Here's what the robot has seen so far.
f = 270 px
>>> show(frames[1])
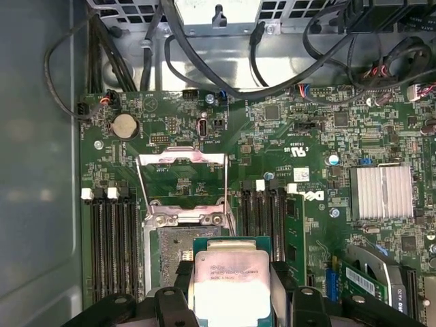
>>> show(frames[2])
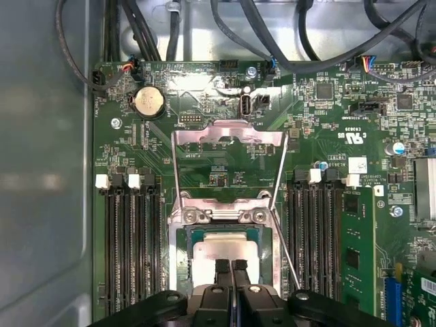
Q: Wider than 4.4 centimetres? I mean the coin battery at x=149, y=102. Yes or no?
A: no
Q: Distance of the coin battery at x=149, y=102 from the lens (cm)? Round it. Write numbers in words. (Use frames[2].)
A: eighteen centimetres
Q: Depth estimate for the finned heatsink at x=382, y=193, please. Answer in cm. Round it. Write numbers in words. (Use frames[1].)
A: twenty-one centimetres
